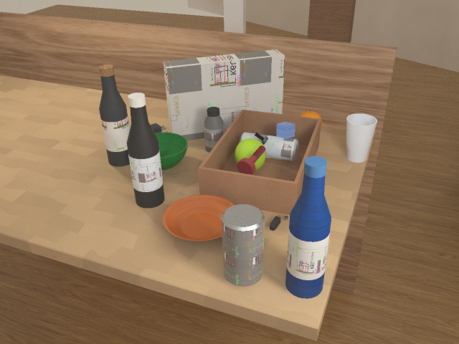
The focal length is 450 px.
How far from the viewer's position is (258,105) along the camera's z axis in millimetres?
1172

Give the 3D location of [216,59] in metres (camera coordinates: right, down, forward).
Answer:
(-0.032, -0.273, 1.099)

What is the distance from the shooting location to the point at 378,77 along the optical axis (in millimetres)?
1277

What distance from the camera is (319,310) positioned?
686mm

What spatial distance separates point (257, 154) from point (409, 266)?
1.18 meters

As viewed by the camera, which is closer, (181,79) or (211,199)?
(211,199)

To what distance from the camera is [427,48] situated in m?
3.89

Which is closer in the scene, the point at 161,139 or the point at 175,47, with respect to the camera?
the point at 161,139

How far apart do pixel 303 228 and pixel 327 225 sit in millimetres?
34

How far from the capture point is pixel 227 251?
70.0 centimetres

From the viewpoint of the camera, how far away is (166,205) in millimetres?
926

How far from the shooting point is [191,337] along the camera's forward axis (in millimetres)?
1562

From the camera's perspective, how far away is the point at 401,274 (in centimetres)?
179.8

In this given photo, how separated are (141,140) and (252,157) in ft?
0.78

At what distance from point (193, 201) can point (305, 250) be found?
0.31 meters

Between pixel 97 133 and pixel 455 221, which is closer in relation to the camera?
pixel 97 133

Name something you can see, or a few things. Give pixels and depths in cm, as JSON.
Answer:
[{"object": "bolt", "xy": [249, 164], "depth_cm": 91.8}, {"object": "bottle", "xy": [308, 233], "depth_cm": 64.0}]

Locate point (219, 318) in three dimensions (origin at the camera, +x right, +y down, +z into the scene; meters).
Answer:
(-0.035, 0.528, 1.629)
